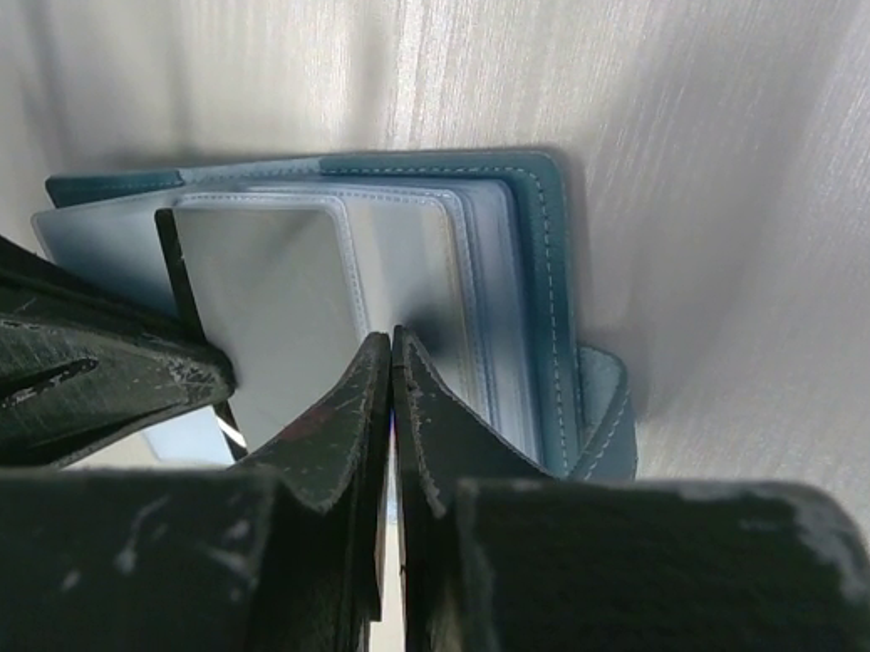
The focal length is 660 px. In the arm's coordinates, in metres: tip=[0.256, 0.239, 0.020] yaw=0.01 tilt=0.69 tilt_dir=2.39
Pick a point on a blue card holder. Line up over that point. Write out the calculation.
Blue card holder: pixel (585, 404)
Spot straight below the gripper: (421, 322)
Error right in the picture: about 0.042 m
Error up in the picture: about -0.005 m
Picture right, in the arm's axes = (cos(yaw), sin(yaw)) = (cos(0.01), sin(0.01)) = (1.000, 0.010)
Picture up, in the arm's axes = (-sin(yaw), cos(yaw)) = (-0.010, 1.000)
Move = error right * picture right + error up * picture up = 0.042 * (1.000, 0.010) + (-0.005) * (-0.010, 1.000) = (0.042, -0.005) m
New position = tip + move = (0.256, 0.239) + (0.042, -0.005) = (0.298, 0.234) m
Length of the move = sqrt(0.042^2 + (-0.005)^2) = 0.042 m
Lined up already (within 0.02 m)? 0.042 >= 0.02, so no
